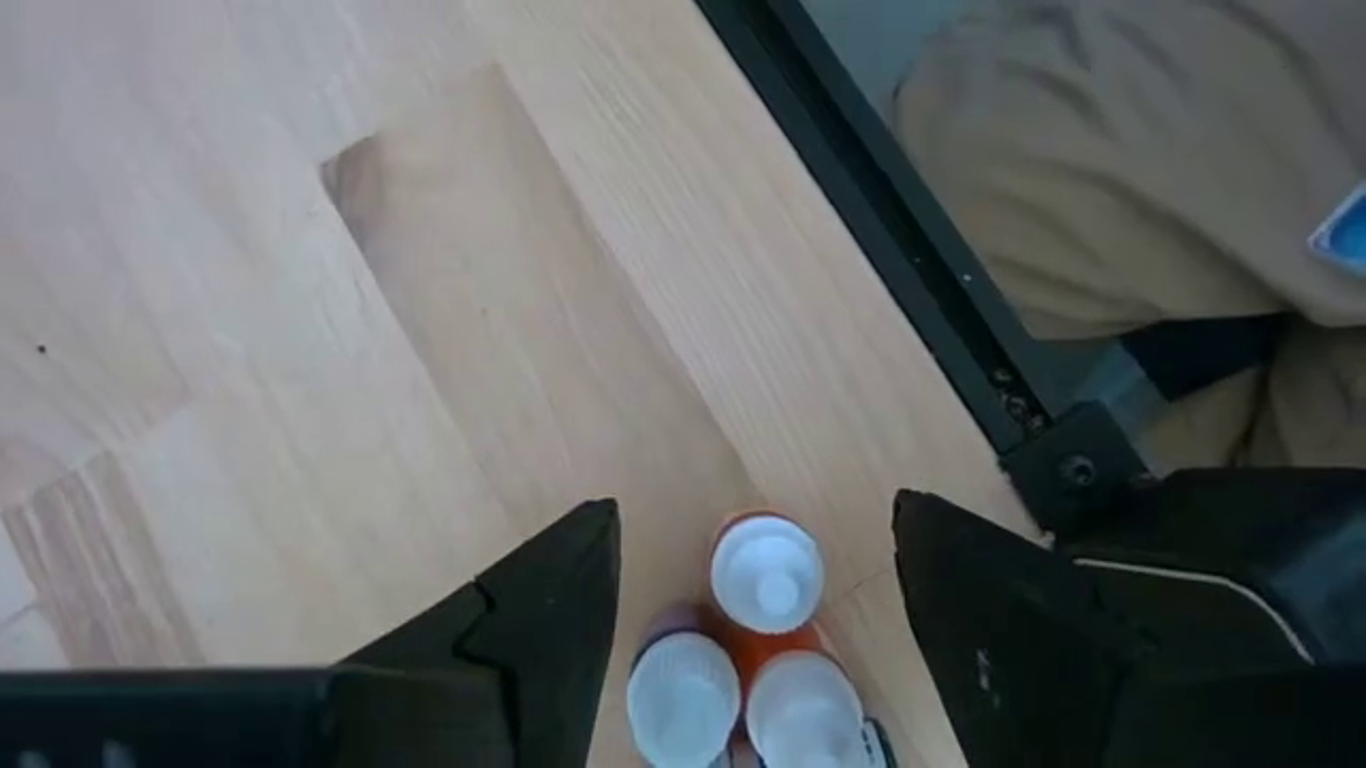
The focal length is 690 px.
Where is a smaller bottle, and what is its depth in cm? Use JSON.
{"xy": [765, 553], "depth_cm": 10.0}
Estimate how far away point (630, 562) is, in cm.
13.7
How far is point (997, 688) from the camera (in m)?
0.078
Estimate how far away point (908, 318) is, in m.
0.140
